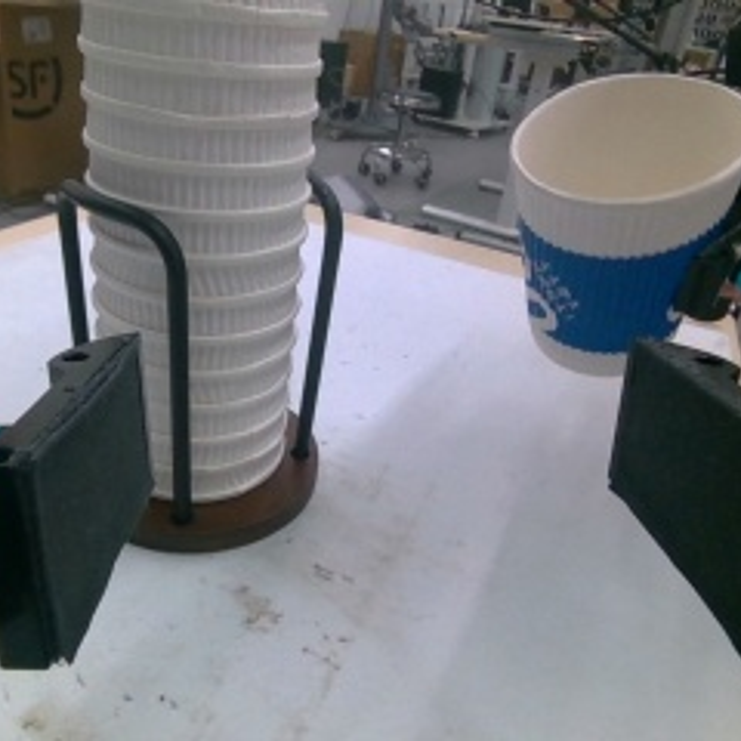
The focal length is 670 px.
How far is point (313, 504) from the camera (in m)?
0.29
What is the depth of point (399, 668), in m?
0.22
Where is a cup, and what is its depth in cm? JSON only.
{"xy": [637, 146], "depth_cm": 24.6}
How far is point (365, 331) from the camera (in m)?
0.44
